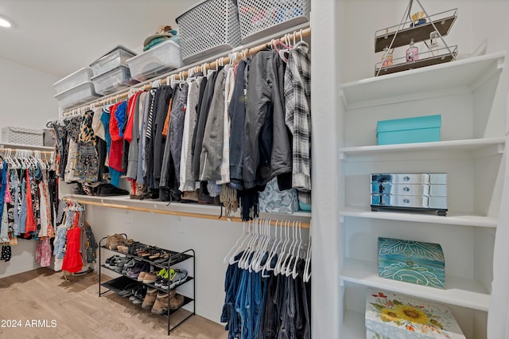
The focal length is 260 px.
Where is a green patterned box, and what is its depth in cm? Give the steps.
Position in the image: (412, 262)
Edge pixels: (378, 253), (444, 270)
Apparent span = sqrt((444 - 378)^2 + (270 - 253)^2) = 68 px
Actual span: about 32.7 cm
Depth = focal length * actual span / apparent span = 260 * 32.7 / 68 = 125.0 cm
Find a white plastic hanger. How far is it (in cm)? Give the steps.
Position in the image: (308, 262)
Edge pixels: (305, 282), (310, 227)
Apparent span = sqrt((310 - 305)^2 + (282 - 227)^2) = 55 px
Actual span: about 26.2 cm
Depth = focal length * actual span / apparent span = 260 * 26.2 / 55 = 123.9 cm
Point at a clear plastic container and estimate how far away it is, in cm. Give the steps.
Position in the image: (156, 61)
Edge pixels: (130, 72), (180, 51)
Apparent span = sqrt((180 - 130)^2 + (72 - 51)^2) = 54 px
Actual span: about 37.7 cm
Depth = focal length * actual span / apparent span = 260 * 37.7 / 54 = 181.5 cm
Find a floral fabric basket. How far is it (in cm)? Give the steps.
Position in the image: (277, 200)
Edge pixels: (259, 194), (298, 204)
Apparent span = sqrt((298 - 259)^2 + (204 - 194)^2) = 40 px
Actual span: about 21.2 cm
Depth = focal length * actual span / apparent span = 260 * 21.2 / 40 = 137.8 cm
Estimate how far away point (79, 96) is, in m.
2.493
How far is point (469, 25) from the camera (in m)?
1.305
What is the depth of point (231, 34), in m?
1.547
